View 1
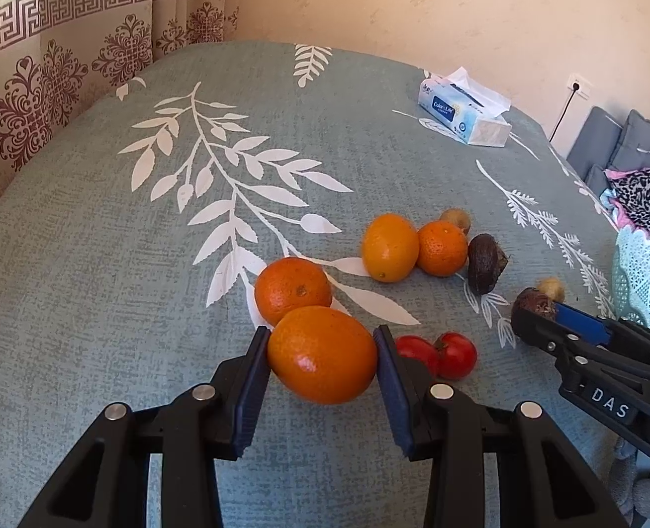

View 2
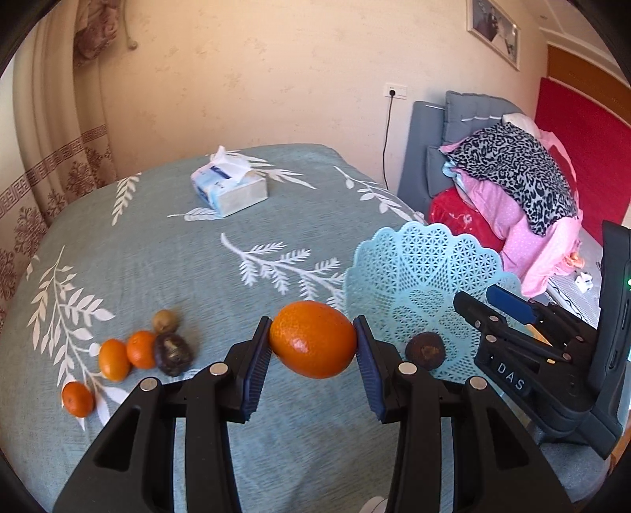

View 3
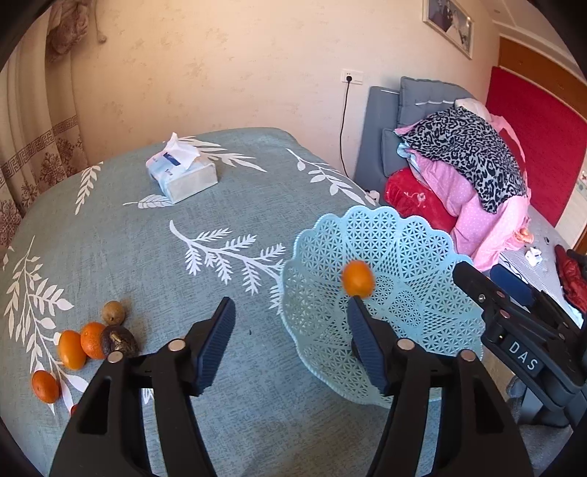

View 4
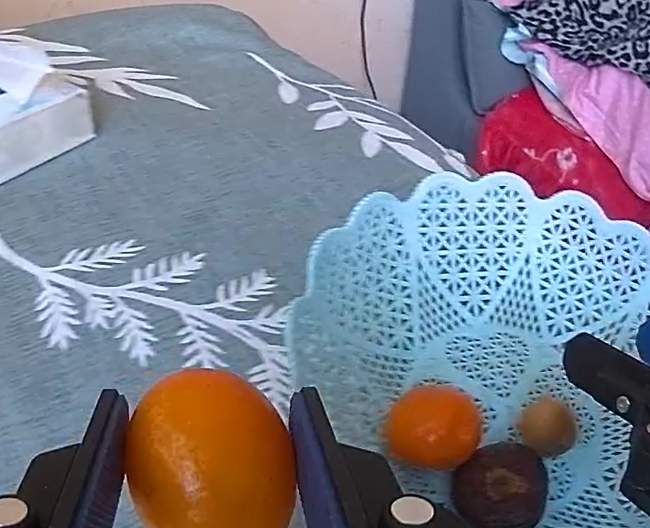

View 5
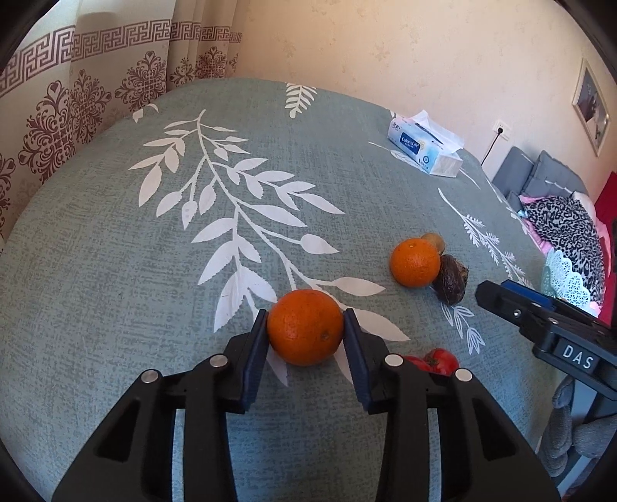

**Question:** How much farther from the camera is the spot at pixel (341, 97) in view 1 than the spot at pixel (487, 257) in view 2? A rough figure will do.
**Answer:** 116 millimetres

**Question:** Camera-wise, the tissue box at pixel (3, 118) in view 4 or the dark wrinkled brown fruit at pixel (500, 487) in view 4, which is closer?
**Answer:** the dark wrinkled brown fruit

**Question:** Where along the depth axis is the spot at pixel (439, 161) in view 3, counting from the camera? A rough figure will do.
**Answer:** ~1015 millimetres

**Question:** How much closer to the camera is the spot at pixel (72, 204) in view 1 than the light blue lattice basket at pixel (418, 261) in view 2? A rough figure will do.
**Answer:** 110 millimetres

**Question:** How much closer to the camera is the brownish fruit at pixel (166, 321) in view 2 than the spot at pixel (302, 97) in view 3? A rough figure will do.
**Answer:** 866 millimetres

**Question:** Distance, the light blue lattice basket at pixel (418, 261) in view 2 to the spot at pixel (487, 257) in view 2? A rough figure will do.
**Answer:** ~92 millimetres

